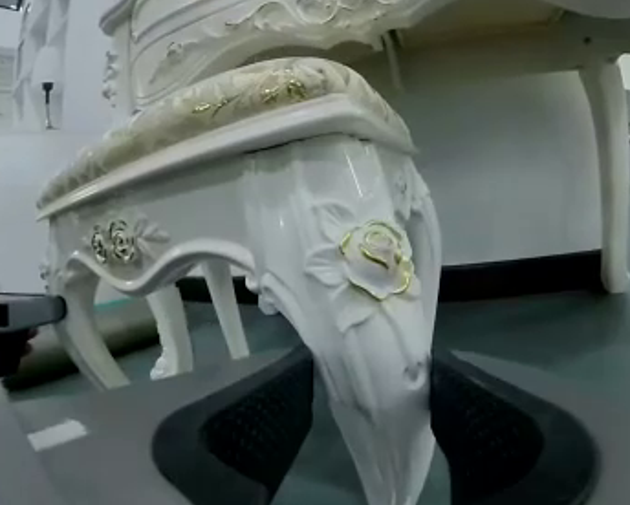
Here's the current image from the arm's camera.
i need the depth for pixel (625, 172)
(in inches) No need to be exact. ~13 in
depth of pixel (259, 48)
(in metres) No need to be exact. ~0.28 m
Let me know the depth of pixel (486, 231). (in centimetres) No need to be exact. ~57 cm
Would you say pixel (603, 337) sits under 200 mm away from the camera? No
